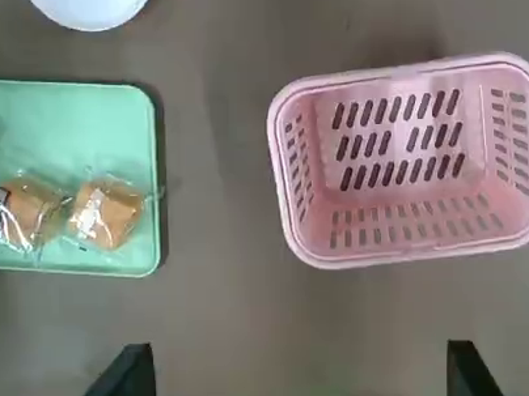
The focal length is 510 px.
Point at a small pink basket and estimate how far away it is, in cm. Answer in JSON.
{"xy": [411, 162], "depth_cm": 66.2}
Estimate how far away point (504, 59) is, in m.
0.49
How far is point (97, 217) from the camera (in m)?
0.64
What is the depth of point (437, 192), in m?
0.66
